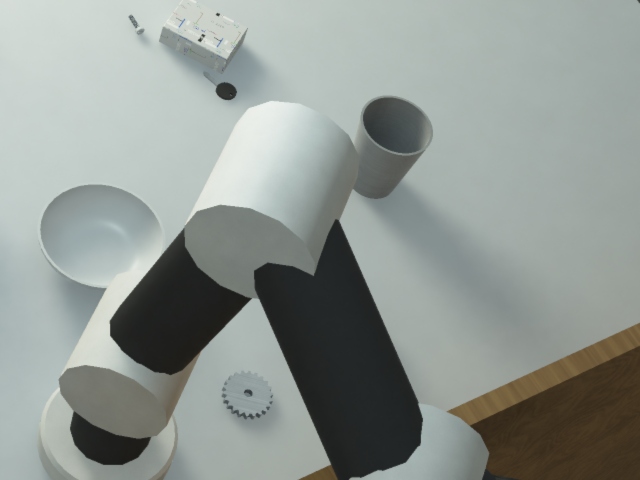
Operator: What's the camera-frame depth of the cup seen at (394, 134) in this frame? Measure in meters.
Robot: 1.84 m
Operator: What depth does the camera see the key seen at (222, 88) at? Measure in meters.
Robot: 1.87 m
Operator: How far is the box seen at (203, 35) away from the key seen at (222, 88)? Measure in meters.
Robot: 0.07 m
